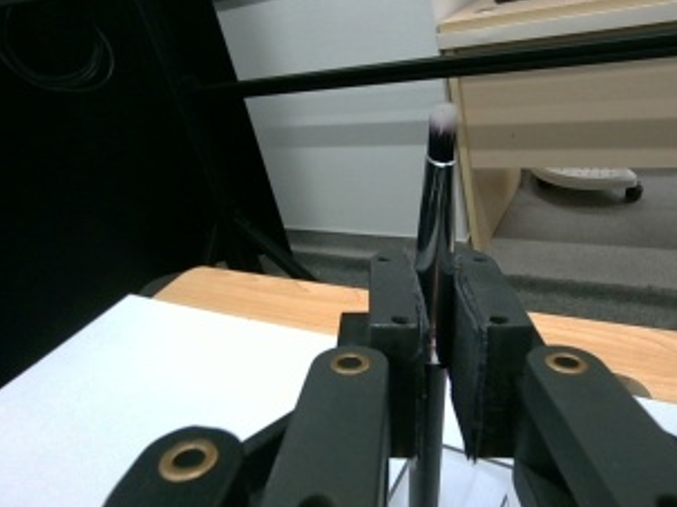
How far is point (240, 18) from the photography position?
1482 millimetres

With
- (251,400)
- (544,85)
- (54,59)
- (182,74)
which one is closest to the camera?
(251,400)

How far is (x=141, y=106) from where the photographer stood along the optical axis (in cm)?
146.5

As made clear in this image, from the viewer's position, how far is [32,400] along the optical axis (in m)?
0.49

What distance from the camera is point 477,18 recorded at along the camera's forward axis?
44.81 inches

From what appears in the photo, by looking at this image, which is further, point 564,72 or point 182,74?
point 182,74

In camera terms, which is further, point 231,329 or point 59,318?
point 59,318

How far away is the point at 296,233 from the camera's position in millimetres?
1871

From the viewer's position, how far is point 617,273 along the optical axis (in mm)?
1324

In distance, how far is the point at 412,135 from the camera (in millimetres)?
1431

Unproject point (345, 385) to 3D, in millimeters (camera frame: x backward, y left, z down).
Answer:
(-66, -1, 18)

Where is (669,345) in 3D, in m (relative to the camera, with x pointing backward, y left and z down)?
(-0.364, -0.266, 0.074)

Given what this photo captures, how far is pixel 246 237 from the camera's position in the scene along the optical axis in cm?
167.5

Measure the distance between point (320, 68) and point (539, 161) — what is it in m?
0.69

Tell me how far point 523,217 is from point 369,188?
0.58m

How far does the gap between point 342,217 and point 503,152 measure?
612 millimetres

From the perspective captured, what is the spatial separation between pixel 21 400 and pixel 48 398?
0.03 metres

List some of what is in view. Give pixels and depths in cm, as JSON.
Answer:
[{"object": "makeup brush", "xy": [434, 199], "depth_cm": 9.0}]
